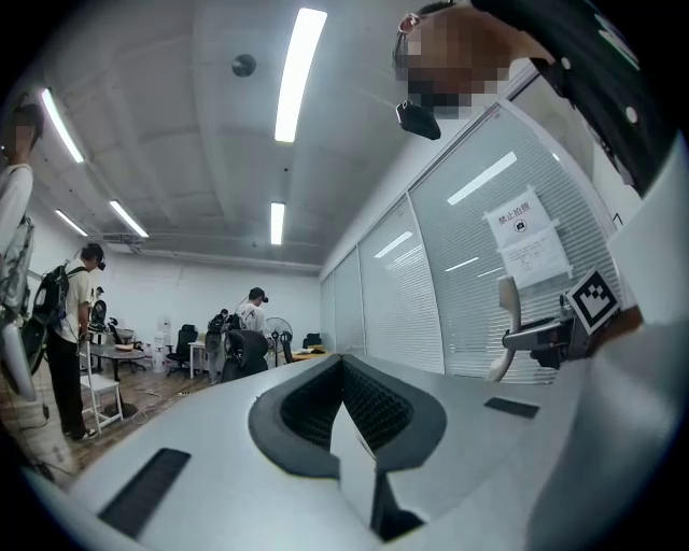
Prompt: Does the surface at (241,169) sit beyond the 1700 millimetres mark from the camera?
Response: Yes

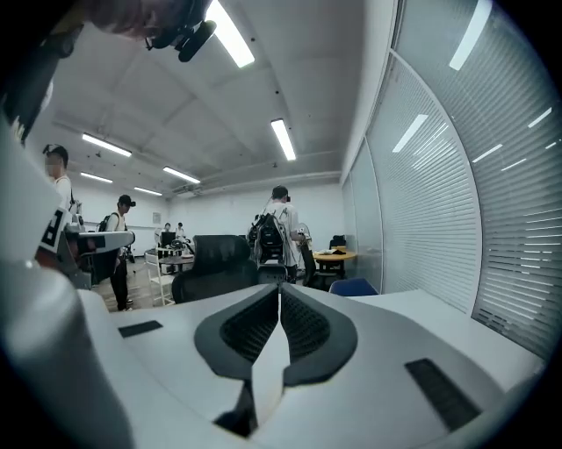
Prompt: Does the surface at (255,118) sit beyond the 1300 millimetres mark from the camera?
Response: Yes

